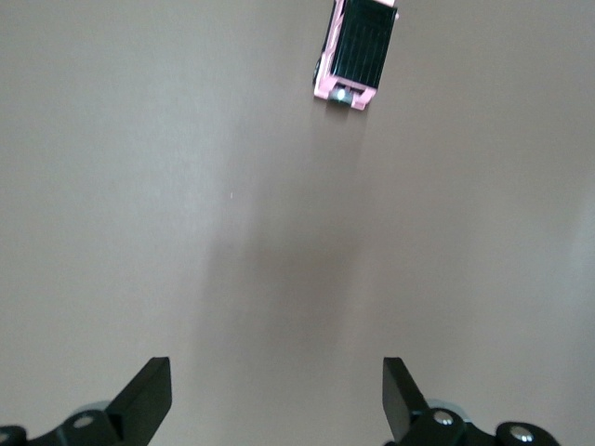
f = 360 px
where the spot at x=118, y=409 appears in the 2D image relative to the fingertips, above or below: below
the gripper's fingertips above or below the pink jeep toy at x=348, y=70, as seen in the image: below
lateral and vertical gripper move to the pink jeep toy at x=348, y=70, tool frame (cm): right 4.5, up 16.9
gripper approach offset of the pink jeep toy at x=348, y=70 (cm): 11.6
